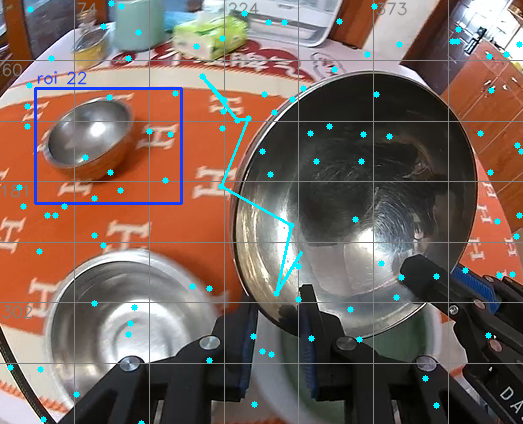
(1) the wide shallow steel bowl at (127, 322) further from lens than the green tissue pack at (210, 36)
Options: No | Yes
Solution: No
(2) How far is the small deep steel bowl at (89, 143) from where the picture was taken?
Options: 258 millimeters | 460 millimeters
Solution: 258 millimeters
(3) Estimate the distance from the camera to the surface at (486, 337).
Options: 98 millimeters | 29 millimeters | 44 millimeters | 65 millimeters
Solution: 65 millimeters
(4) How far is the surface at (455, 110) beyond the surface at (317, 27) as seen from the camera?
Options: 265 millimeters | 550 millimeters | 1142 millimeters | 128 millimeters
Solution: 1142 millimeters
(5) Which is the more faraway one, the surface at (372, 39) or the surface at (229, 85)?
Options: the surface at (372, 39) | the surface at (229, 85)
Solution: the surface at (372, 39)
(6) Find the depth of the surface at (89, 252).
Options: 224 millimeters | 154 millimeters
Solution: 224 millimeters
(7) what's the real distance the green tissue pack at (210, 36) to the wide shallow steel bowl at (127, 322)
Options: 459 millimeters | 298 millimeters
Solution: 459 millimeters
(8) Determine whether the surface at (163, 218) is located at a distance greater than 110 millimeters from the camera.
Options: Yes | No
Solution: Yes
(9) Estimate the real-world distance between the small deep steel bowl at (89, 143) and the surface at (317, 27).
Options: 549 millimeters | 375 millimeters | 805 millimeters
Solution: 549 millimeters
